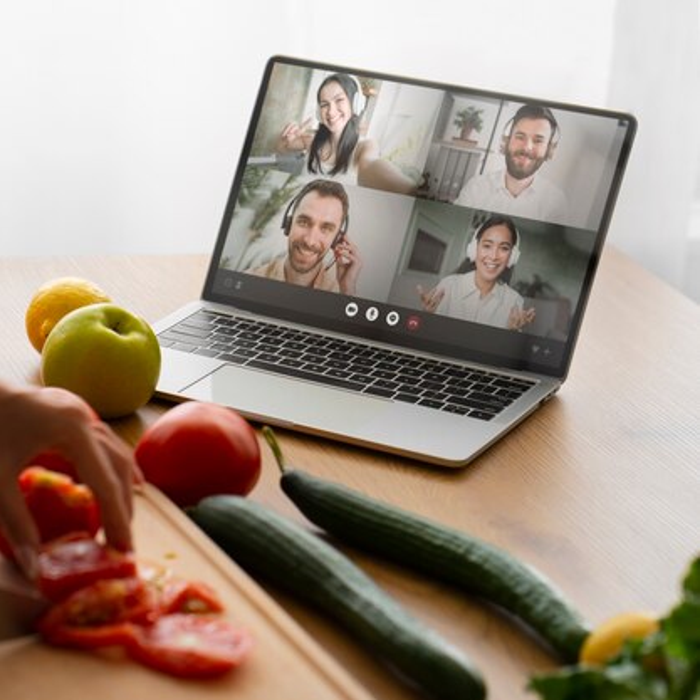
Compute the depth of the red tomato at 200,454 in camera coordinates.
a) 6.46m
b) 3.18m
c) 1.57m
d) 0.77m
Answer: c
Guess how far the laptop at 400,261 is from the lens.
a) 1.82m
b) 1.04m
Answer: a
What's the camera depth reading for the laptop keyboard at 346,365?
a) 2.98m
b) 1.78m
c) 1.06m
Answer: b
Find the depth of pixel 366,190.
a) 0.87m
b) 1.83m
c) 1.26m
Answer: b
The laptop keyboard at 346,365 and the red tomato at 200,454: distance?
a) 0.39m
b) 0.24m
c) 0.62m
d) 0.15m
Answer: b
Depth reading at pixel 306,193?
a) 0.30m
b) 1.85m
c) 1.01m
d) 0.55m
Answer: b
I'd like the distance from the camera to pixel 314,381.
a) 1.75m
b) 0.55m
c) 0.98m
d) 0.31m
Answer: a
